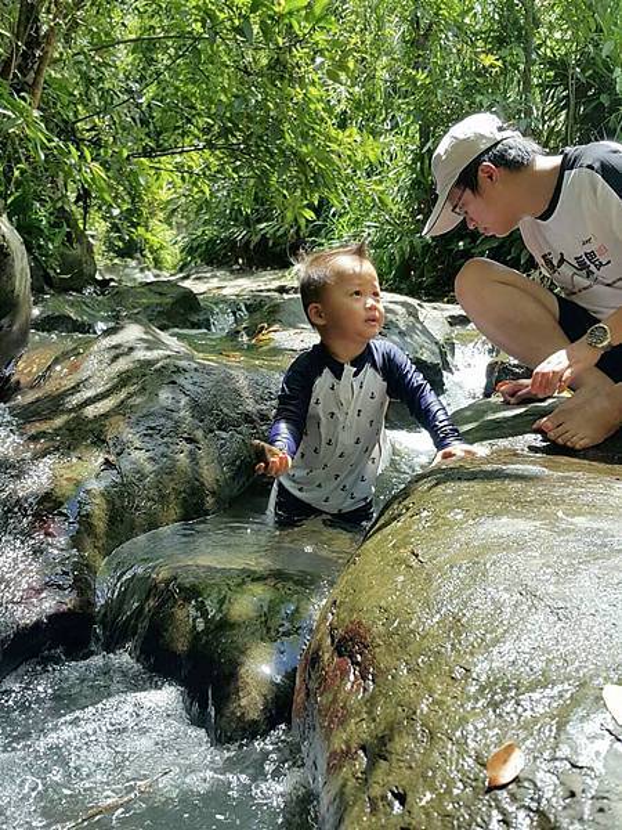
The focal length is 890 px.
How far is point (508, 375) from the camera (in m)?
4.977
